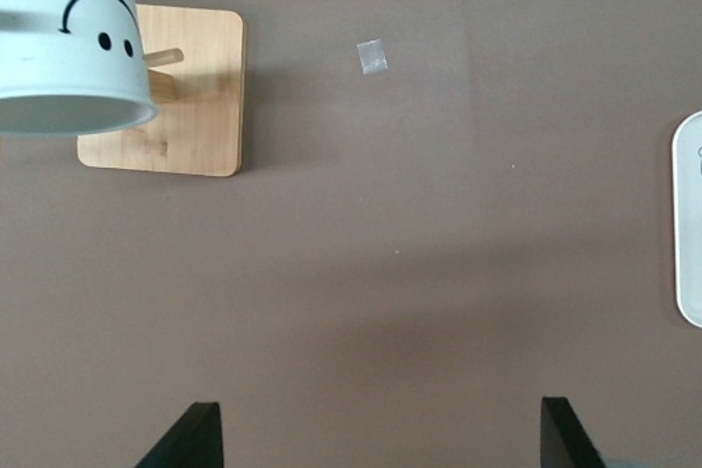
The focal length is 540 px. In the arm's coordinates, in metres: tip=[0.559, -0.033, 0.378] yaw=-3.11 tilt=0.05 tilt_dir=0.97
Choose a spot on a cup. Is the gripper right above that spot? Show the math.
Cup: at (52, 34)
Going straight down, the gripper lands at: (420, 219)
Gap right in the image ≈ -0.161 m
Gap up in the image ≈ 0.135 m
Image right, in the arm's axes = (cos(yaw), sin(yaw)) = (cos(-3.11), sin(-3.11)) = (-1.000, -0.032)
Image up, in the arm's axes = (-sin(yaw), cos(yaw)) = (0.032, -1.000)
Move = gap right × image right + gap up × image up = -0.161 × (-1.000, -0.032) + 0.135 × (0.032, -1.000) = (0.165, -0.130) m
Target = tip + move = (0.559, -0.033) + (0.165, -0.130) = (0.724, -0.163) m
Distance to move = √(0.165² + (-0.130)²) = 0.210 m
Lined up (within 0.02 m)? 0.210 ≥ 0.02, so no
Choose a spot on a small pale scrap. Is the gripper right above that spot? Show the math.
Small pale scrap: at (370, 56)
Going straight down, the gripper lands at: (420, 219)
Gap right in the image ≈ -0.045 m
Gap up in the image ≈ 0.161 m
Image right, in the arm's axes = (cos(yaw), sin(yaw)) = (cos(-3.11), sin(-3.11)) = (-1.000, -0.032)
Image up, in the arm's axes = (-sin(yaw), cos(yaw)) = (0.032, -1.000)
Move = gap right × image right + gap up × image up = -0.045 × (-1.000, -0.032) + 0.161 × (0.032, -1.000) = (0.050, -0.160) m
Target = tip + move = (0.559, -0.033) + (0.050, -0.160) = (0.609, -0.193) m
Distance to move = √(0.050² + (-0.160)²) = 0.168 m
Lined up (within 0.02 m)? 0.168 ≥ 0.02, so no
